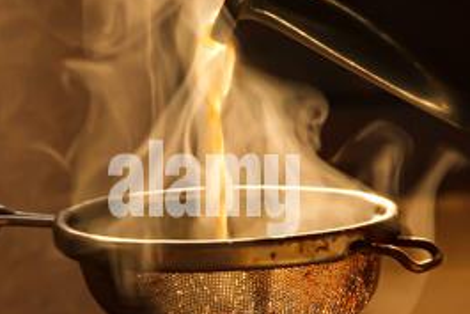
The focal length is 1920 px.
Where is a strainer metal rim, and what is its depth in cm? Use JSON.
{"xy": [227, 247], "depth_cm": 47.6}
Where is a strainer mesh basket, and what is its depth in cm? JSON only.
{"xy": [256, 307], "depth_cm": 49.8}
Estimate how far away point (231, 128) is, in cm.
68.3
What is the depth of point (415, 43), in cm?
53.7
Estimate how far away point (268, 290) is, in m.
0.49
